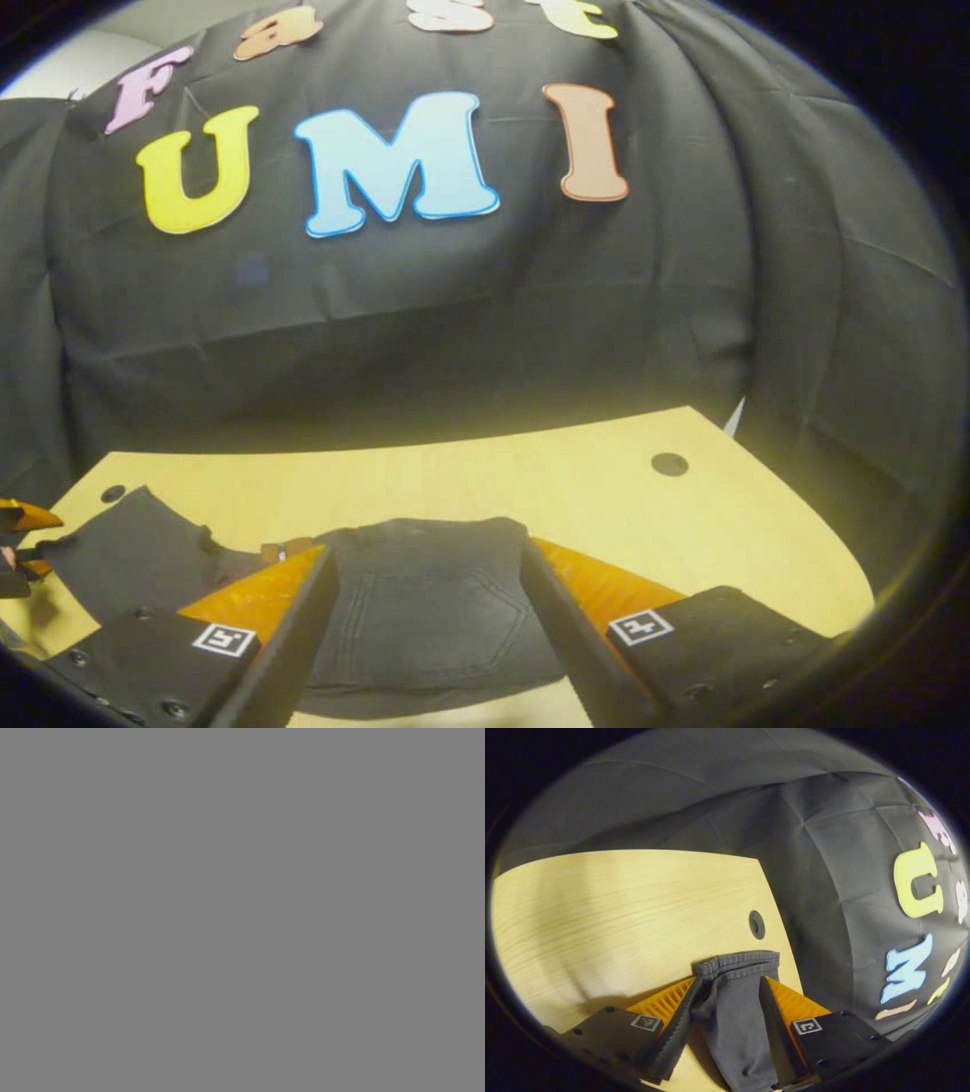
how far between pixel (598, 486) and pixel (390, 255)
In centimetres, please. Approximately 43.1 cm.
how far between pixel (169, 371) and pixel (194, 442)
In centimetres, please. Approximately 17.3 cm.
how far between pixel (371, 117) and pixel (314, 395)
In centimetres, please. Approximately 49.0 cm.
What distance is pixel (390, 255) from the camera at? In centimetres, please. Approximately 48.1 cm.
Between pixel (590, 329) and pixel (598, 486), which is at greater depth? Pixel (590, 329).
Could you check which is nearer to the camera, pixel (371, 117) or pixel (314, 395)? Pixel (371, 117).
